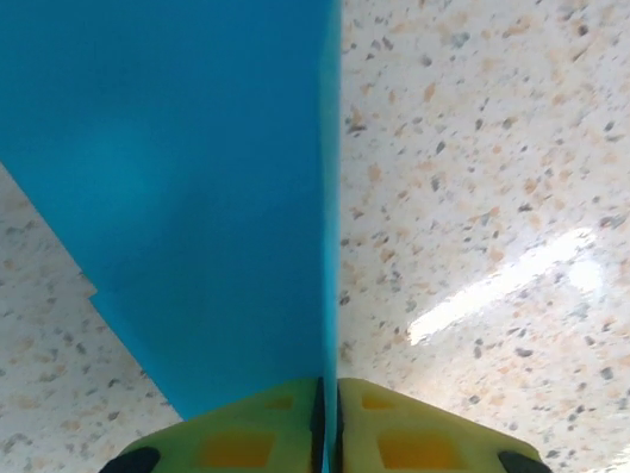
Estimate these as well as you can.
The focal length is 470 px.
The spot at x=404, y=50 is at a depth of 100 millimetres.
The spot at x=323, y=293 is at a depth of 111 millimetres.
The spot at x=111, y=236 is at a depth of 106 millimetres.
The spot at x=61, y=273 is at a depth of 108 millimetres.
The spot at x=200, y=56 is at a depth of 99 millimetres.
